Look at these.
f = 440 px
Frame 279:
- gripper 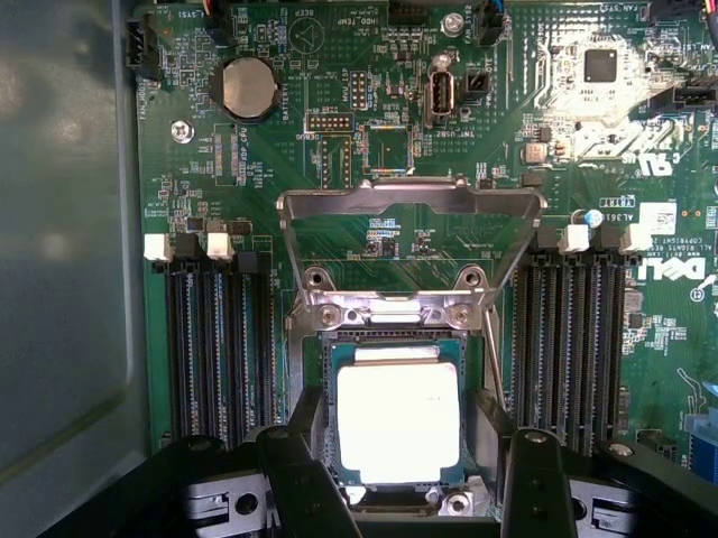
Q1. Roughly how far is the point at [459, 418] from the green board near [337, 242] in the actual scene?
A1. 76 mm

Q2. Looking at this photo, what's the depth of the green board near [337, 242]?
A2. 157 mm

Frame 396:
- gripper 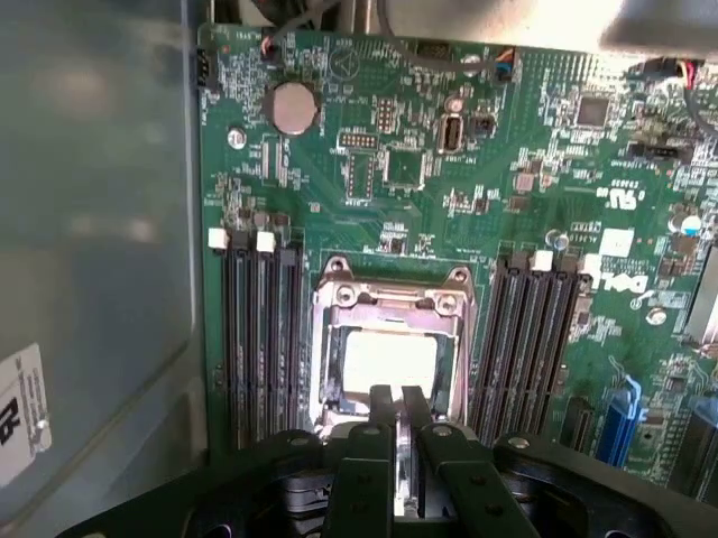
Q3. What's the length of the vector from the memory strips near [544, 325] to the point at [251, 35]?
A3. 177 mm

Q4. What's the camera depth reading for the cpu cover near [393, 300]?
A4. 200 mm

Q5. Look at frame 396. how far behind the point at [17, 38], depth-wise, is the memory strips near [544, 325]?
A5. 109 mm

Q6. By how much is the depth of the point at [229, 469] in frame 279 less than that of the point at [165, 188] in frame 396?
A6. 74 mm

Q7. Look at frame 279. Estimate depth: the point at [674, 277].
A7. 157 mm

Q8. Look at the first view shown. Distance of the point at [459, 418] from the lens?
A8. 155 mm

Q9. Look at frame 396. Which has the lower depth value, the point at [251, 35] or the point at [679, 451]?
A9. the point at [251, 35]

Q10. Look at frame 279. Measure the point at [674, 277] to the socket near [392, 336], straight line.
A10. 104 mm

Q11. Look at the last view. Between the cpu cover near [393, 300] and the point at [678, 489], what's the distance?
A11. 180 mm

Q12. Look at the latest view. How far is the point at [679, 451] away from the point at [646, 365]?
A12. 54 mm

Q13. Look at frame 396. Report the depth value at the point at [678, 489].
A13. 225 mm

